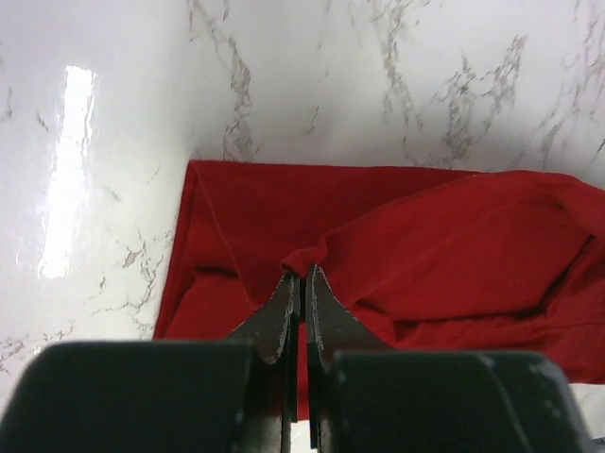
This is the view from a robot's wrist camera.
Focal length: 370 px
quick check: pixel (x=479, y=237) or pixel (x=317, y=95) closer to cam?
pixel (x=317, y=95)
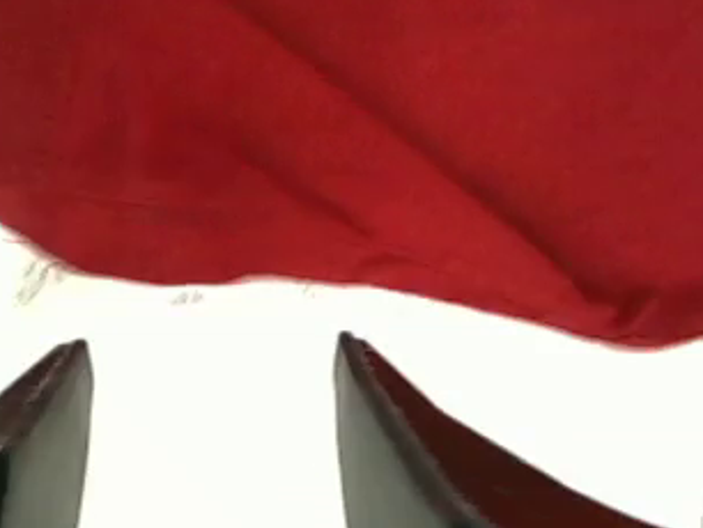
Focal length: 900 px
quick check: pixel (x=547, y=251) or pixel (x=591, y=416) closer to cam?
pixel (x=547, y=251)
